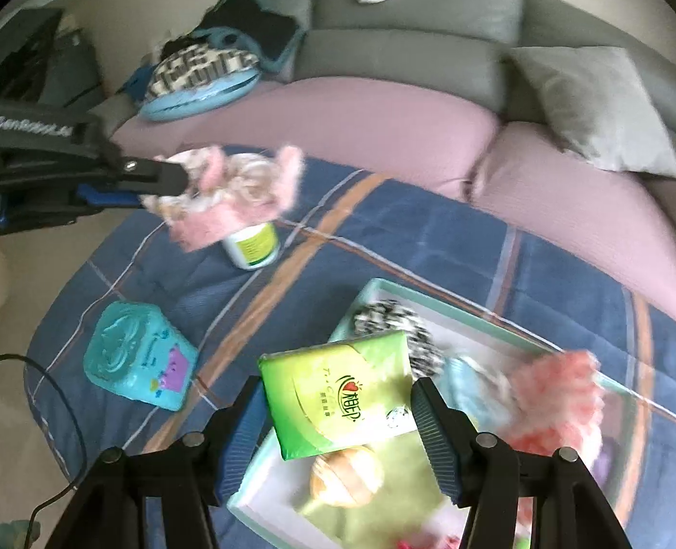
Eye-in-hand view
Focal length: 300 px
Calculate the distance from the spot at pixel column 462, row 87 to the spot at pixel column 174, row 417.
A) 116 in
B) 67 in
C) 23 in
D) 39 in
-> D) 39 in
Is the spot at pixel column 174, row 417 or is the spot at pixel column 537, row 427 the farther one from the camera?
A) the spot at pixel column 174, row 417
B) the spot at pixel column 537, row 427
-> A) the spot at pixel column 174, row 417
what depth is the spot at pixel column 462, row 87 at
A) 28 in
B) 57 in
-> A) 28 in
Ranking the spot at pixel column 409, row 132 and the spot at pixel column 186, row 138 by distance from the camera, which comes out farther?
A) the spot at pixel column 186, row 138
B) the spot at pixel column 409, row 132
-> A) the spot at pixel column 186, row 138
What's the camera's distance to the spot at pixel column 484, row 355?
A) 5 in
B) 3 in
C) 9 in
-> C) 9 in
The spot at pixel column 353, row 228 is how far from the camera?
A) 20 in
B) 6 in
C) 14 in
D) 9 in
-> C) 14 in
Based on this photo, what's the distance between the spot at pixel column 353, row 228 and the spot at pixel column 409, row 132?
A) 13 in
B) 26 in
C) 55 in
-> A) 13 in
